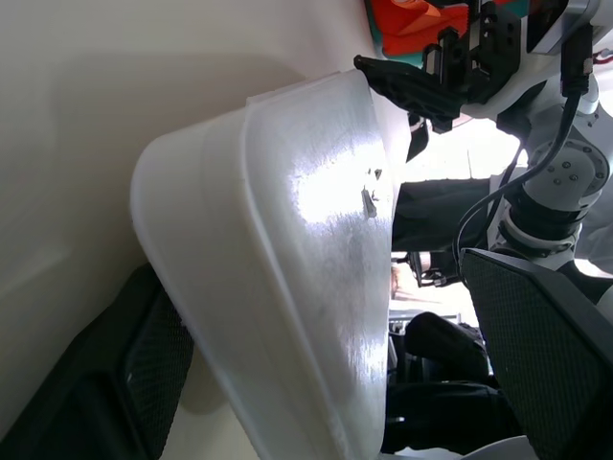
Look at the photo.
<question>How far is the spot at pixel column 234, row 370 away from the box at pixel column 286, row 287? [centimetres] A rough figure will do.</question>
<answer>approx. 2 cm</answer>
<question>Taking depth into account, what's the distance between the spot at pixel column 166, row 152 and the spot at pixel column 267, row 162? [centimetres] A rough figure will do.</question>
<answer>approx. 2 cm</answer>
<question>What's the distance to the box at pixel column 286, row 287 from the camera position? [centimetres] A rough figure will do.</question>
<answer>approx. 6 cm</answer>
<question>The spot at pixel column 565, row 218 — depth? [centimetres] A rough figure will do.</question>
<answer>approx. 28 cm</answer>
<question>Can you tell how far the spot at pixel column 267, row 162 is from the camera? [centimetres] A rough figure will do.</question>
<answer>approx. 6 cm</answer>
